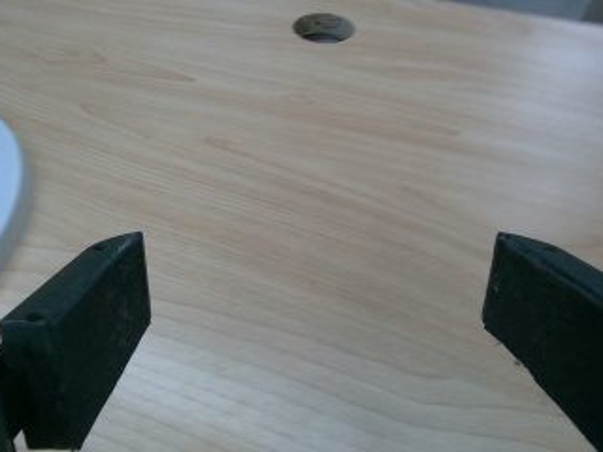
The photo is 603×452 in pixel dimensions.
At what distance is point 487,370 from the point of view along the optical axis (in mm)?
164

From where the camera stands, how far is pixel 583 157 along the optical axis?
247mm

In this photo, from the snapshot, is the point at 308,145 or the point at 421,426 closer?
the point at 421,426

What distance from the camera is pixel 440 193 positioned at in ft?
0.731

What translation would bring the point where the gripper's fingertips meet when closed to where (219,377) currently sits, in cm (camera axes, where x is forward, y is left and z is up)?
(4.5, 3.5, -5.2)

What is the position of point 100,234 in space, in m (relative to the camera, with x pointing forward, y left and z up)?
(0.196, 0.099, -0.004)

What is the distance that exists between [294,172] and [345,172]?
0.028 metres

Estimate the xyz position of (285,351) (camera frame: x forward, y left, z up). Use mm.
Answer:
(165, 7, -51)

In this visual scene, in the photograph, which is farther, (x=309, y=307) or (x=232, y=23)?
(x=232, y=23)

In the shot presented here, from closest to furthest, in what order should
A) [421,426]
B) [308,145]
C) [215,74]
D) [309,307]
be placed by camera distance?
1. [421,426]
2. [309,307]
3. [308,145]
4. [215,74]

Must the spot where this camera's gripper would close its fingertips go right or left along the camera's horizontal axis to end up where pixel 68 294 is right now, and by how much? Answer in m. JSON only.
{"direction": "left", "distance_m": 0.042}

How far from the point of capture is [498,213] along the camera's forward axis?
0.216 metres

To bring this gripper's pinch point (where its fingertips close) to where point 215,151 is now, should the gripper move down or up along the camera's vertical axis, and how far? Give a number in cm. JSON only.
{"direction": "up", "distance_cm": 5.0}

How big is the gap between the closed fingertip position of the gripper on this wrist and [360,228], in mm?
96

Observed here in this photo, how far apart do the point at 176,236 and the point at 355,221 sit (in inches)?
3.50

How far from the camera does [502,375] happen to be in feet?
0.535

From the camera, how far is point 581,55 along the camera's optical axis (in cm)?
32.1

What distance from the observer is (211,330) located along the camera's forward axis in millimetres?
169

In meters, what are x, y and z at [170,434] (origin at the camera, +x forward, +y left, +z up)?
(0.144, 0.047, -0.075)

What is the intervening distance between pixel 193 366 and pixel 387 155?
0.510 ft

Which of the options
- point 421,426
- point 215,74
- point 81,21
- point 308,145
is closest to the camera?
point 421,426

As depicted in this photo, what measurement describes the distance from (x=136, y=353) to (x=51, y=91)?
0.205 m

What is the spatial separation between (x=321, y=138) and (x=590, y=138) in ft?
0.544

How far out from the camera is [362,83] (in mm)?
286

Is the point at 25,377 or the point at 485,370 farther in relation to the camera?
the point at 485,370

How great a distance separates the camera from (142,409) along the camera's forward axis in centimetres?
14.9

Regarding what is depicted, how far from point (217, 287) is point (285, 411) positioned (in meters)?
0.060
